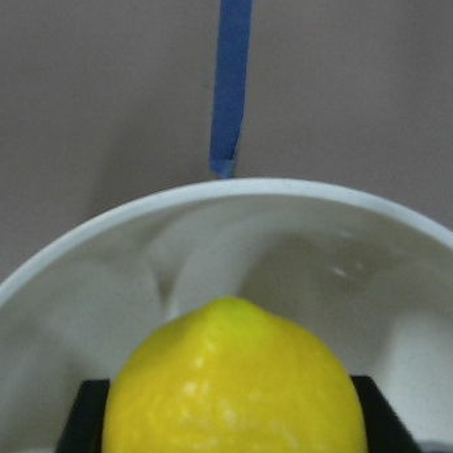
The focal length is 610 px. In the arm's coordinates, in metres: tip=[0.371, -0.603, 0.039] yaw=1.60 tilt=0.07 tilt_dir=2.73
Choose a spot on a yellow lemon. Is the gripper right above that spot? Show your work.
Yellow lemon: pixel (233, 408)
Going straight down, the gripper lands at: (224, 408)
Offset right in the image ≈ -0.002 m
Offset up in the image ≈ 0.016 m
Image right, in the arm's axes = (cos(yaw), sin(yaw)) = (cos(1.60), sin(1.60)) = (-0.029, 1.000)
Image up, in the arm's axes = (-sin(yaw), cos(yaw)) = (-1.000, -0.029)
Move = offset right × image right + offset up × image up = -0.002 × (-0.029, 1.000) + 0.016 × (-1.000, -0.029) = (-0.016, -0.002) m
Goal = tip + move = (0.371, -0.603) + (-0.016, -0.002) = (0.355, -0.605) m
Distance to move = √((-0.016)² + (-0.002)²) = 0.016 m
Lined up (within 0.02 m)? 0.016 < 0.02, so yes
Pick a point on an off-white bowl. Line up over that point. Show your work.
Off-white bowl: pixel (418, 312)
Going straight down, the gripper lands at: (224, 408)
Offset right in the image ≈ 0.067 m
Offset up in the image ≈ 0.014 m
Image right, in the arm's axes = (cos(yaw), sin(yaw)) = (cos(1.60), sin(1.60)) = (-0.029, 1.000)
Image up, in the arm's axes = (-sin(yaw), cos(yaw)) = (-1.000, -0.029)
Move = offset right × image right + offset up × image up = 0.067 × (-0.029, 1.000) + 0.014 × (-1.000, -0.029) = (-0.016, 0.067) m
Goal = tip + move = (0.371, -0.603) + (-0.016, 0.067) = (0.355, -0.536) m
Distance to move = √((-0.016)² + 0.067²) = 0.069 m
Lined up to begin with (within 0.02 m)? 0.069 ≥ 0.02, so no
